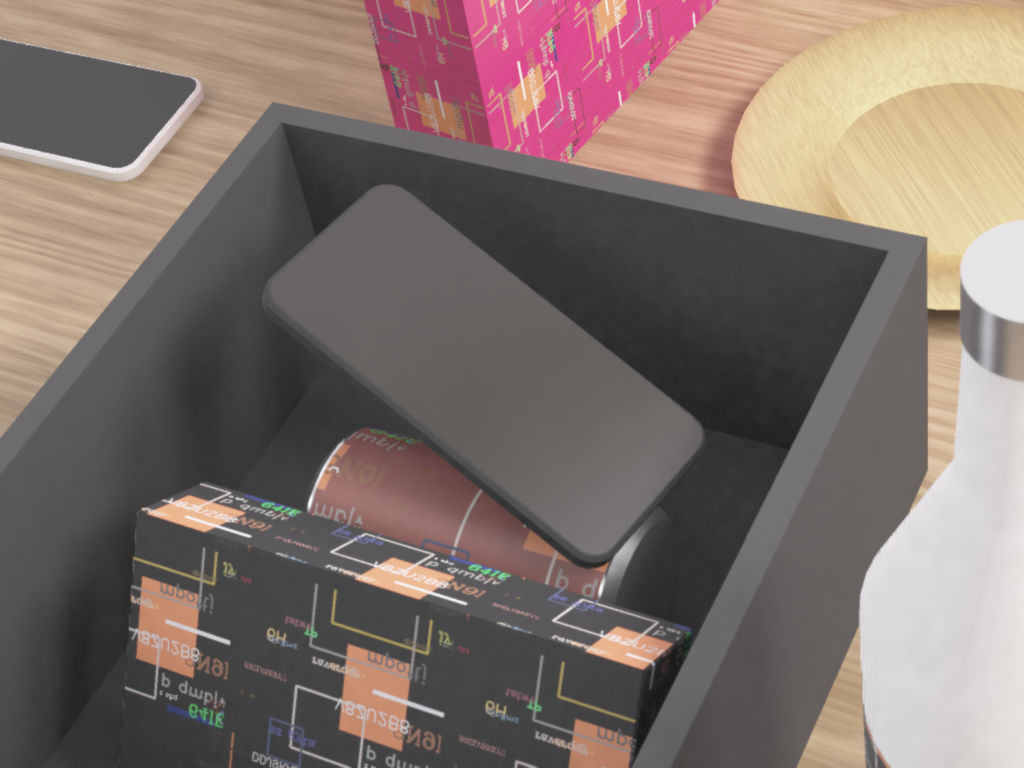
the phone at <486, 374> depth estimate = 27 inches
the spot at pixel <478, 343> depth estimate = 27 inches
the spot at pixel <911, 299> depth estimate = 26 inches
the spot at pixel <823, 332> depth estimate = 28 inches
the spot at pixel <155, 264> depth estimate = 28 inches
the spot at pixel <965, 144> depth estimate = 34 inches
